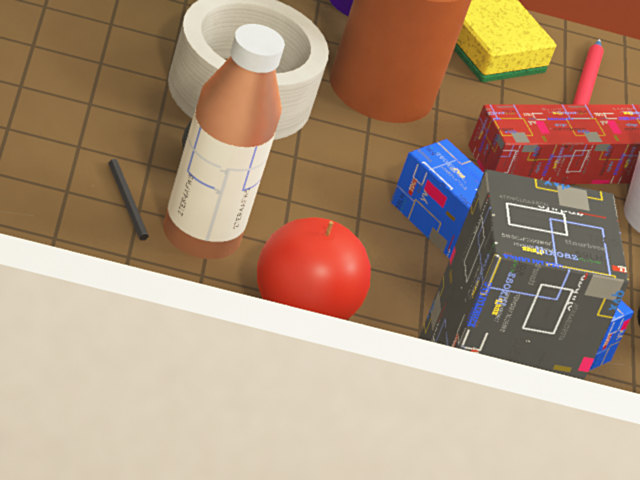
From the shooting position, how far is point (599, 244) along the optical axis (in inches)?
50.79

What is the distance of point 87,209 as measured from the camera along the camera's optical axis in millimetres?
1518

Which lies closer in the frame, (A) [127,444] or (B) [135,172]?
(A) [127,444]

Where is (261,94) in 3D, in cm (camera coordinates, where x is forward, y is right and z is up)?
(143.9, -3.5, 8.7)

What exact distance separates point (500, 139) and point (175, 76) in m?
0.22

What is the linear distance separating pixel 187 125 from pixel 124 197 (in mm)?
70

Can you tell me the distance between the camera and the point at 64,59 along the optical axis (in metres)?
1.63

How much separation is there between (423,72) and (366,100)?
45 millimetres

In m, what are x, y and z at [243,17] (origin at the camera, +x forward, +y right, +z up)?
(1.653, -0.052, 0.152)

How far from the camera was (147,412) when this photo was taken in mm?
1136

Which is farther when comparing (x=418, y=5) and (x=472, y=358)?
(x=418, y=5)

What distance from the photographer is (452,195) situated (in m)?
1.55

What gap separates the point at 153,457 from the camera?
1.16 meters

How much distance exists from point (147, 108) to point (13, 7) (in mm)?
127

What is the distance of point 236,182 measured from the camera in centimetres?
147.2

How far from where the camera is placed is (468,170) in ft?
5.16

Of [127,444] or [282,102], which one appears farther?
[282,102]
